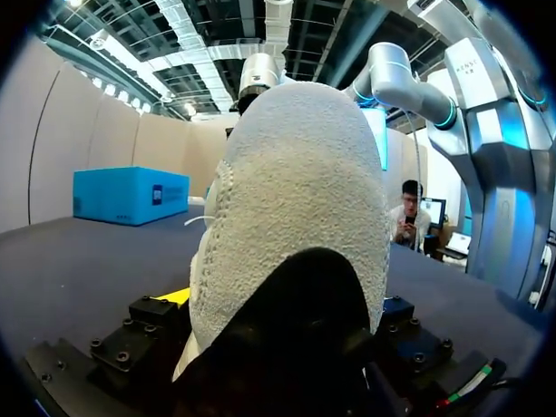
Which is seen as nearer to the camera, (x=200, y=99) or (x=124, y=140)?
(x=124, y=140)

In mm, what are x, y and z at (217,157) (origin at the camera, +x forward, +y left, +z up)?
(2506, 837, 716)

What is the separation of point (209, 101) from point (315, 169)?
6.313m

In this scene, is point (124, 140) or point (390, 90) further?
point (124, 140)

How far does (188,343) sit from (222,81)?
218.22 inches

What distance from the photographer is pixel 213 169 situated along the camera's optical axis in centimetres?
252.5

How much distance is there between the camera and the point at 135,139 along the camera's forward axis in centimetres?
188.1

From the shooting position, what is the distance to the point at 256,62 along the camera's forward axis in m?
0.403

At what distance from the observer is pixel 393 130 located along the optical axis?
6.981 feet

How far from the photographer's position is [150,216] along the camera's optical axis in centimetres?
42.2

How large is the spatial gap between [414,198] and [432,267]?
1325mm

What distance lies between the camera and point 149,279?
6.11 inches

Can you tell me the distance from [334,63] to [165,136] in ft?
14.283

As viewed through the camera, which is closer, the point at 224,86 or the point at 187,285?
the point at 187,285

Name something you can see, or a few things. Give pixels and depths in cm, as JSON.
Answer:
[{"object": "shoe", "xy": [292, 202], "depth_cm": 5.1}]

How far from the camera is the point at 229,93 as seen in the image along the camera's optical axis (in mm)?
4587

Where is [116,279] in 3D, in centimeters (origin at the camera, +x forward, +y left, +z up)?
(13.3, 16.4, -7.1)

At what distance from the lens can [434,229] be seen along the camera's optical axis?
5.872 ft
